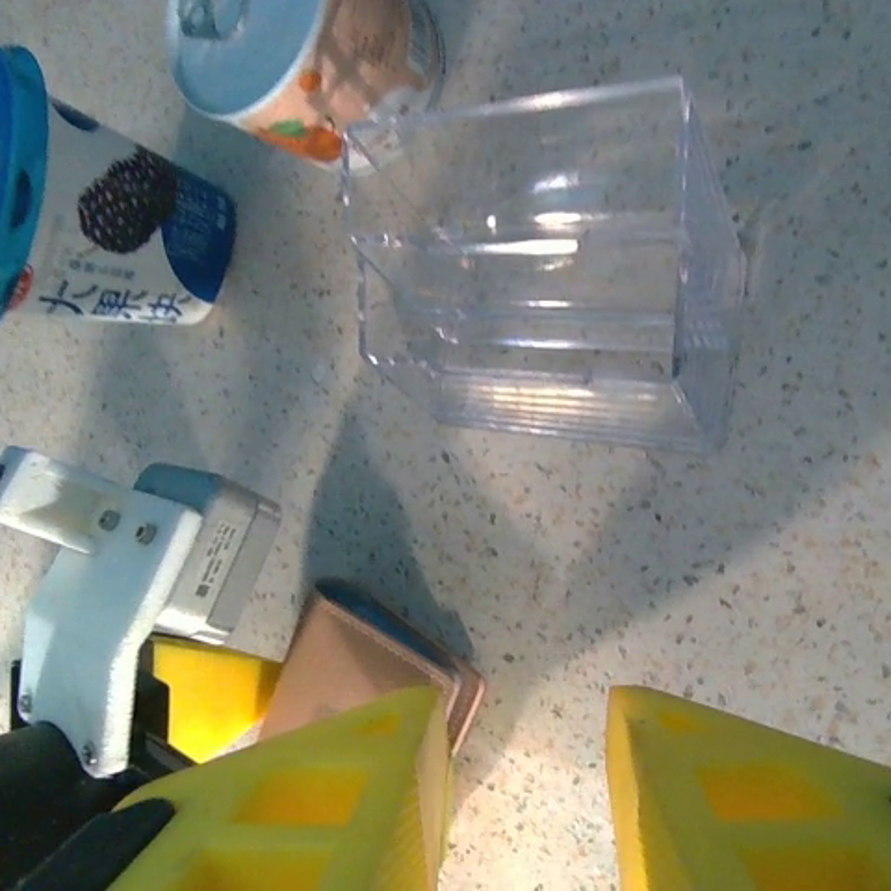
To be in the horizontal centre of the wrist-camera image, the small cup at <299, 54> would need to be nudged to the right.
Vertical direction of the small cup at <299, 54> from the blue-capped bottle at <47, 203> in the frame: up
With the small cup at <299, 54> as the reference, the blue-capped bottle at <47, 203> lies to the left in the picture.
